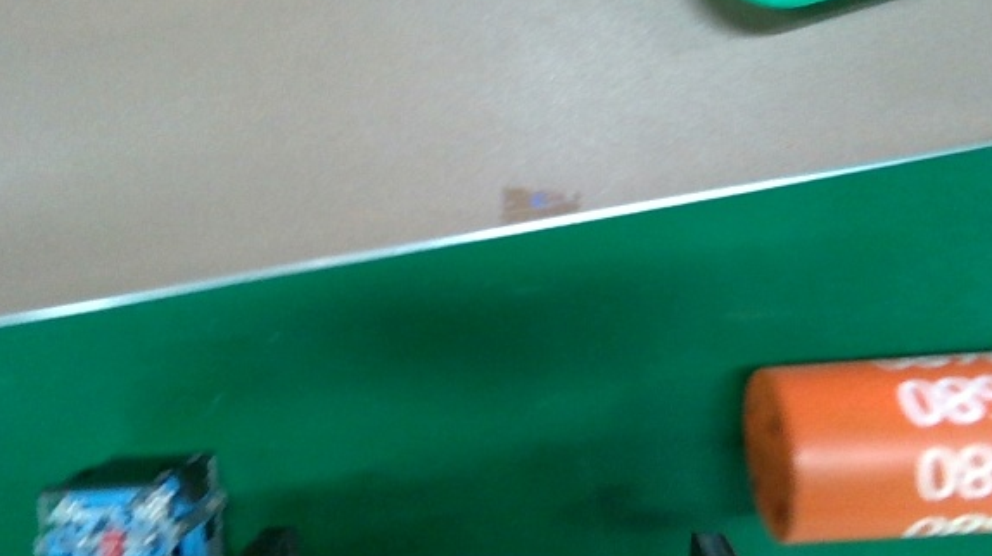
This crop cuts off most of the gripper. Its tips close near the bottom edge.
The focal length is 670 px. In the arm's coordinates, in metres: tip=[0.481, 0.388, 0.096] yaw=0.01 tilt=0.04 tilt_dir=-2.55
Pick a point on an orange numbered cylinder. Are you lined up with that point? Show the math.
Orange numbered cylinder: at (972, 442)
Going straight down, the gripper lands at: (509, 493)
Offset right in the picture ≈ 0.113 m
Offset up in the picture ≈ 0.026 m
Picture right, in the arm's axes = (cos(yaw), sin(yaw)) = (cos(0.01), sin(0.01)) = (1.000, 0.010)
Picture up, in the arm's axes = (-sin(yaw), cos(yaw)) = (-0.010, 1.000)
Move = offset right · picture right + offset up · picture up = 0.113 · (1.000, 0.010) + 0.026 · (-0.010, 1.000) = (0.113, 0.027) m
Target = tip + move = (0.481, 0.388) + (0.113, 0.027) = (0.594, 0.415) m
Length of the move = √(0.113² + 0.027²) = 0.116 m
Lined up (within 0.02 m)? 0.116 ≥ 0.02, so no
